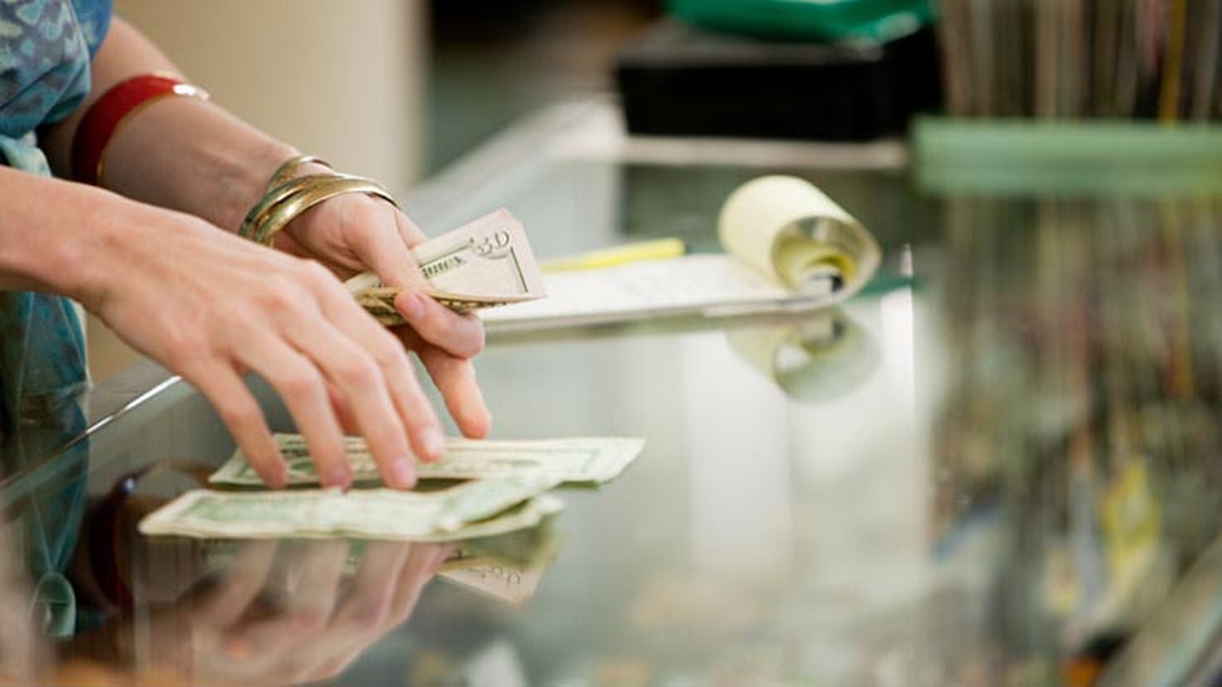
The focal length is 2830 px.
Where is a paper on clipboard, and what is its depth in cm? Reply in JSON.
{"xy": [729, 282], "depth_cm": 126.8}
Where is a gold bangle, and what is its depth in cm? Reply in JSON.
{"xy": [312, 199], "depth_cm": 107.5}
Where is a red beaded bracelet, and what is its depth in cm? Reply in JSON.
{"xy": [117, 116], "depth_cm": 117.4}
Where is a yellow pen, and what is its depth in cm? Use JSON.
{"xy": [618, 256], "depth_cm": 131.0}
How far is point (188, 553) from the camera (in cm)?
93.0
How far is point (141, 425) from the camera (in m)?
1.042
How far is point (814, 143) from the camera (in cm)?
167.7
